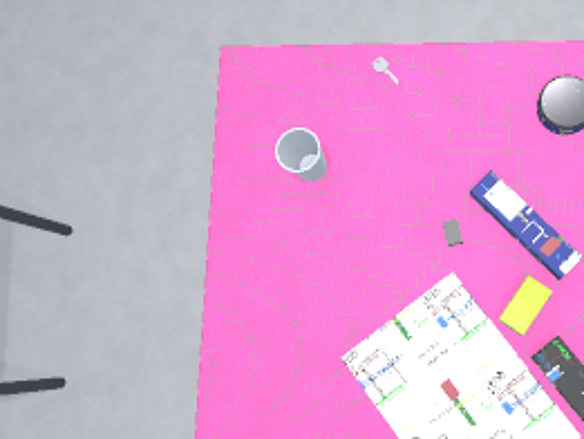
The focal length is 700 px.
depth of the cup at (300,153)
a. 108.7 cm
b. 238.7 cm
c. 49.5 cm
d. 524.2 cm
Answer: a. 108.7 cm
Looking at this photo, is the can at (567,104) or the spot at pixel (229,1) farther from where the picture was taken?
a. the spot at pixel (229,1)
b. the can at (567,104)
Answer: a. the spot at pixel (229,1)
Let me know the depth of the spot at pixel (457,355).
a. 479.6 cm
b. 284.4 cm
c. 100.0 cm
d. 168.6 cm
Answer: c. 100.0 cm
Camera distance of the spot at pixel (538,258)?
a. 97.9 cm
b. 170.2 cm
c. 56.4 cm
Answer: a. 97.9 cm
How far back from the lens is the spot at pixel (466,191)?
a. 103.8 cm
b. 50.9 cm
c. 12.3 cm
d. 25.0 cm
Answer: a. 103.8 cm
